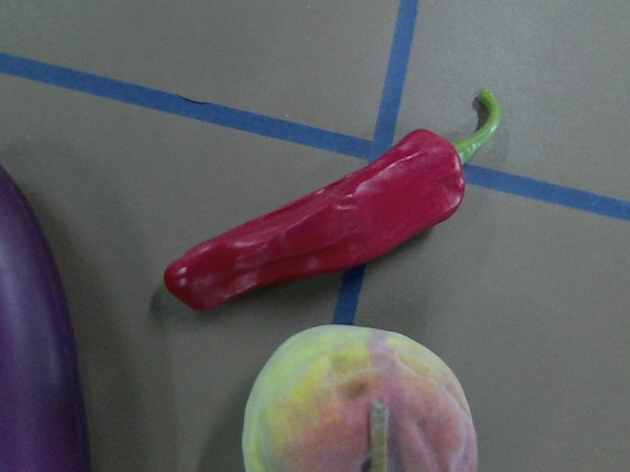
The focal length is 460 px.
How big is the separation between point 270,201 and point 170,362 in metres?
0.088

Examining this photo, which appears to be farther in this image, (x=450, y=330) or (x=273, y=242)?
(x=450, y=330)

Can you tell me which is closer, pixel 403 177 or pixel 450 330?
pixel 403 177

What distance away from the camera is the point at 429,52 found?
0.239m

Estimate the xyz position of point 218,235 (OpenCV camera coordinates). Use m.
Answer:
(-0.046, 0.000, 0.219)

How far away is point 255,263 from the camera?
191 mm

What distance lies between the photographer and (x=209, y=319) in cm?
21.3

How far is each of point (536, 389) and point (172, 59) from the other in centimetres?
23.9

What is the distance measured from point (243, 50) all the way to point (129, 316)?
0.466ft

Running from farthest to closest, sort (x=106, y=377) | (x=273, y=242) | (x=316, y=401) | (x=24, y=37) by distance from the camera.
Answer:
1. (x=24, y=37)
2. (x=106, y=377)
3. (x=273, y=242)
4. (x=316, y=401)

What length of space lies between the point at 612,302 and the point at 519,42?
0.463ft

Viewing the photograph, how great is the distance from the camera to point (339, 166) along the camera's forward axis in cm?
22.7

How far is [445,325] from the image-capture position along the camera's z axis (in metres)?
0.218

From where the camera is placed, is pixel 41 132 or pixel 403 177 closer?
pixel 403 177

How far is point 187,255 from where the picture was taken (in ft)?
0.641

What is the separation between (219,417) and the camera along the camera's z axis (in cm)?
20.7

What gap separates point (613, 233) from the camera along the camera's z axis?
0.750ft

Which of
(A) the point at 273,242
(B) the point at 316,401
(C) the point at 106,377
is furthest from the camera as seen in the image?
(C) the point at 106,377

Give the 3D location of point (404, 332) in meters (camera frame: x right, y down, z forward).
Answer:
(0.042, 0.046, 0.217)

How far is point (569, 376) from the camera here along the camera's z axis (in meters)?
0.217

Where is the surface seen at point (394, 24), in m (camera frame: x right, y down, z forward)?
(0.042, -0.111, 0.240)

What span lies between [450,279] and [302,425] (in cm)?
10.8

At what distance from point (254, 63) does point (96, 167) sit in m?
0.093
